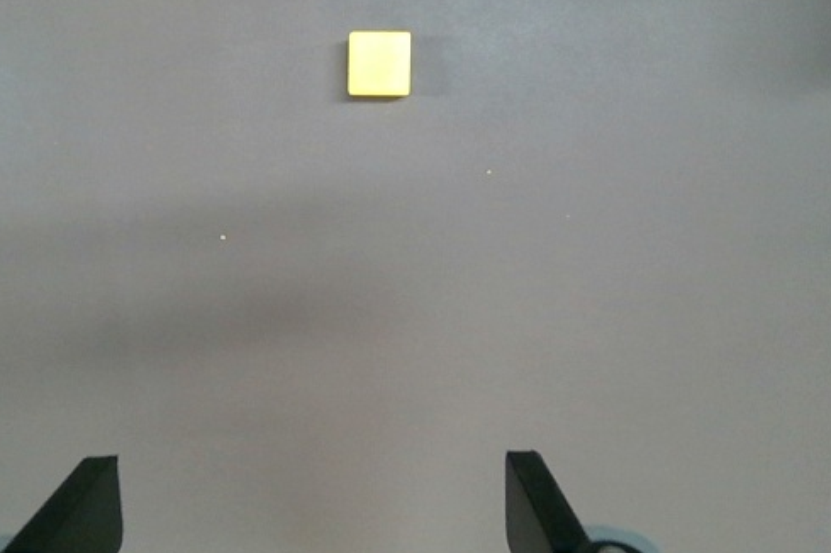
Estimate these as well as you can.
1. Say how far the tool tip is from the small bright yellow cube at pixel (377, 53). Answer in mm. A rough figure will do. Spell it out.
Four hundred thirteen millimetres.
